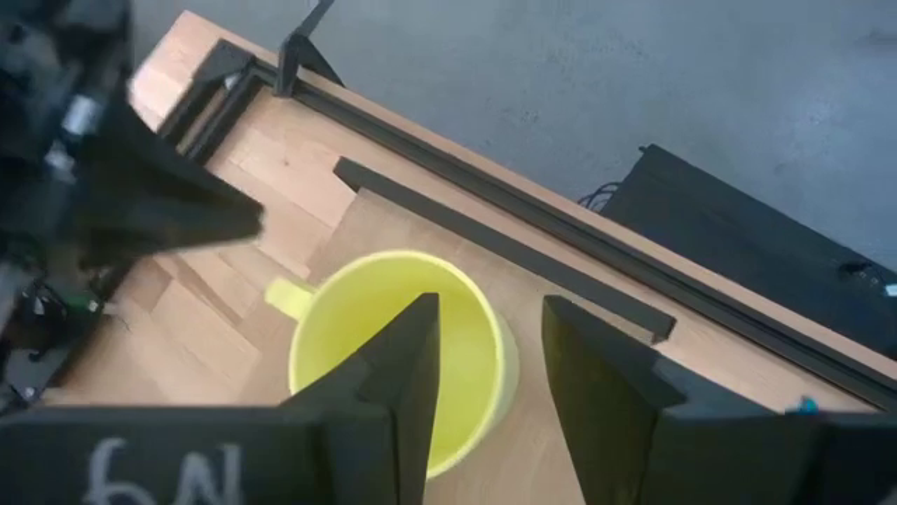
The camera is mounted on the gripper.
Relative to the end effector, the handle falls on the left.
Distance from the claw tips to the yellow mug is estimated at 106 millimetres.
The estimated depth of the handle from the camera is 202 millimetres.
